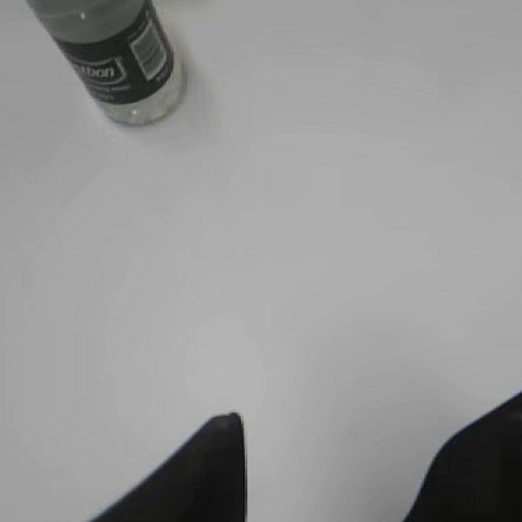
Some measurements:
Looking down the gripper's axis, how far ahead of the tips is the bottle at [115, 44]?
27.4 centimeters

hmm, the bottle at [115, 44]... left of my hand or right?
left

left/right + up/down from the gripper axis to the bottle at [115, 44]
13.4 centimeters to the left, 7.4 centimeters up

